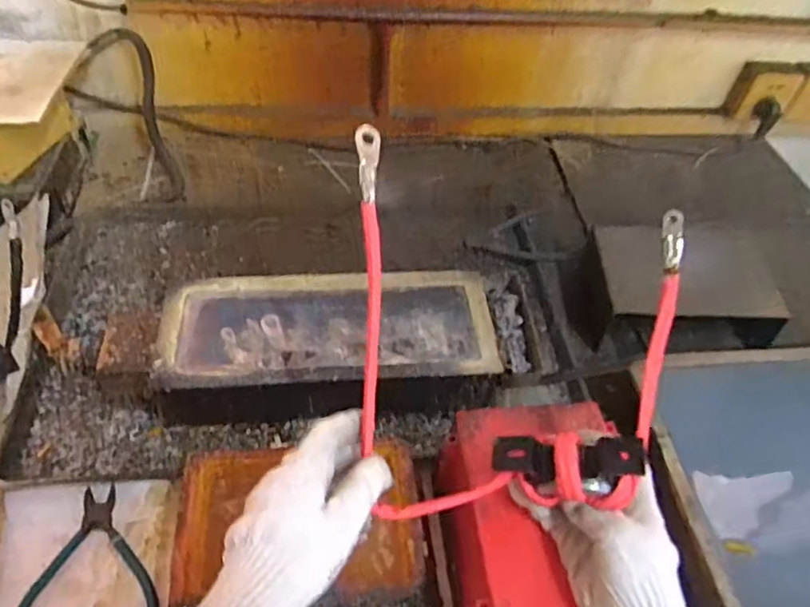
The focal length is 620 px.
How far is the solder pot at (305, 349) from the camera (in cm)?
66.3
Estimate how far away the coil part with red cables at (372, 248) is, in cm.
43.4
